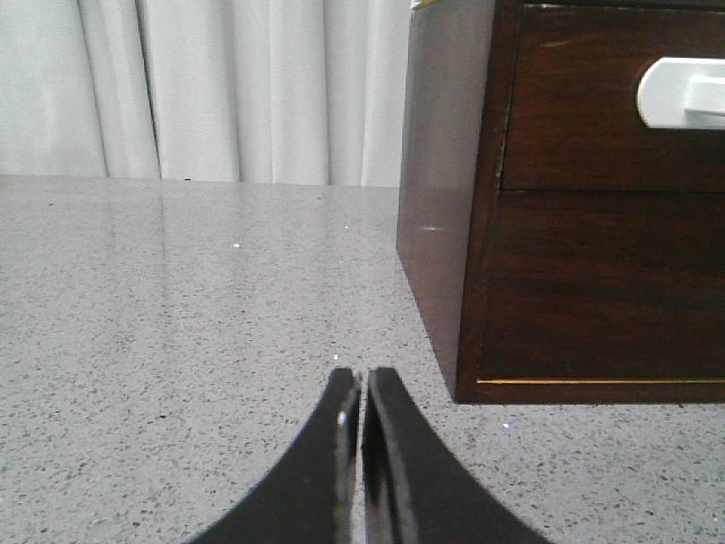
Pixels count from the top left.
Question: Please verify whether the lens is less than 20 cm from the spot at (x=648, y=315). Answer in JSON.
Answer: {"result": false}

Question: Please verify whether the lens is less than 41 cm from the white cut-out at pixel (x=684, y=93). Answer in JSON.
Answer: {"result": true}

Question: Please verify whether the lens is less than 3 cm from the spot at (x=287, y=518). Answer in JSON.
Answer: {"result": false}

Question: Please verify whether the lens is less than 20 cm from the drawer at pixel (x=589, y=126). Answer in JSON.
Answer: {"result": false}

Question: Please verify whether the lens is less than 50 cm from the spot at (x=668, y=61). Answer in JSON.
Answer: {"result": true}

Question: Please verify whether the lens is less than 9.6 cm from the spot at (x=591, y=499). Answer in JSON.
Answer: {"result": false}

